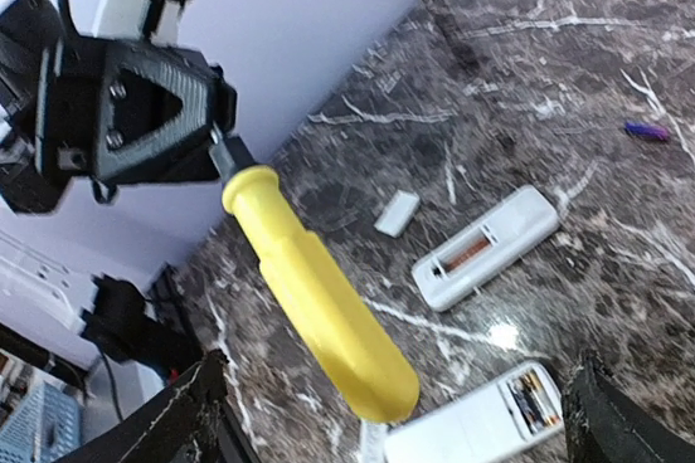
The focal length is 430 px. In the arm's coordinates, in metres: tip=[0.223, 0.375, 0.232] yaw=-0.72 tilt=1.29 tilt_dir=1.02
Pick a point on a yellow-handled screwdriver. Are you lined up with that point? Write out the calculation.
Yellow-handled screwdriver: pixel (359, 356)
Going straight down, the gripper lands at: (396, 394)
Error right in the picture: about -0.005 m
Error up in the picture: about 0.009 m
Picture right, in the arm's axes = (cos(yaw), sin(yaw)) = (cos(-0.72), sin(-0.72)) = (0.752, -0.659)
Picture up, in the arm's axes = (-sin(yaw), cos(yaw)) = (0.659, 0.752)
Move = error right * picture right + error up * picture up = -0.005 * (0.752, -0.659) + 0.009 * (0.659, 0.752) = (0.002, 0.010) m
Goal = tip + move = (0.223, 0.375) + (0.002, 0.010) = (0.225, 0.385) m
Length of the move = sqrt(0.002^2 + 0.010^2) = 0.010 m
Lined up (within 0.02 m)? 0.010 < 0.02, so yes
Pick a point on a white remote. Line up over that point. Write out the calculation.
White remote: pixel (519, 223)
Going straight down, the gripper lands at: (396, 394)
Error right in the picture: about 0.004 m
Error up in the picture: about 0.187 m
Picture right, in the arm's axes = (cos(yaw), sin(yaw)) = (cos(-0.72), sin(-0.72)) = (0.752, -0.659)
Picture up, in the arm's axes = (-sin(yaw), cos(yaw)) = (0.659, 0.752)
Move = error right * picture right + error up * picture up = 0.004 * (0.752, -0.659) + 0.187 * (0.659, 0.752) = (0.126, 0.138) m
Goal = tip + move = (0.223, 0.375) + (0.126, 0.138) = (0.349, 0.513) m
Length of the move = sqrt(0.126^2 + 0.138^2) = 0.187 m
Lined up before the move (within 0.02 m)? 0.187 >= 0.02, so no
